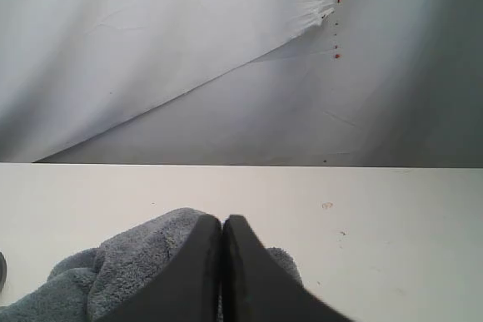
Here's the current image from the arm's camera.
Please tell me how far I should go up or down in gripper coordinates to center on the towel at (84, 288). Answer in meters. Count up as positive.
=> -0.156
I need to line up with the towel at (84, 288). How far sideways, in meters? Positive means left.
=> 0.110
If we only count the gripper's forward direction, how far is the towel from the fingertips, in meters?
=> 0.187
